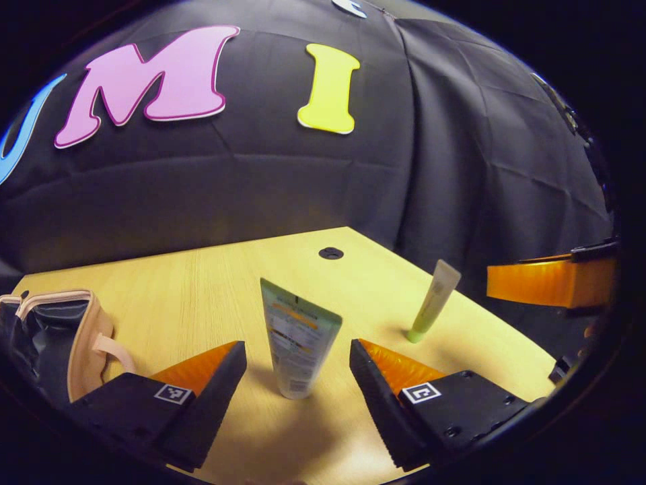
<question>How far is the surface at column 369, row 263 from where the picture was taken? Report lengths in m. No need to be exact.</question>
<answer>0.45m.</answer>
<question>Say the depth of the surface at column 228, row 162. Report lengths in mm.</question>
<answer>362mm.</answer>
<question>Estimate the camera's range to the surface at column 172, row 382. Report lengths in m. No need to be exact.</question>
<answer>0.06m.</answer>
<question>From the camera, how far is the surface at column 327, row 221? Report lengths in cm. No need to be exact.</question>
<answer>57cm.</answer>
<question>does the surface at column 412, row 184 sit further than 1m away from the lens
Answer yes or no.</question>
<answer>No.</answer>
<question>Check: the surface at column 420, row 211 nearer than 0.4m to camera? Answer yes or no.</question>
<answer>No.</answer>
